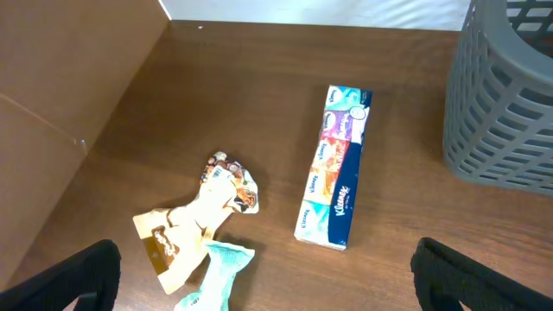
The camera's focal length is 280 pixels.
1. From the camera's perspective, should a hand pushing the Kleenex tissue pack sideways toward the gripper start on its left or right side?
right
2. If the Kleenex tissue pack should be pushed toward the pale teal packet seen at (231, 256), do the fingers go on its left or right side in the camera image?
right
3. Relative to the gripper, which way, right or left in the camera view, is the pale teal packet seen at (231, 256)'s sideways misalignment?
left
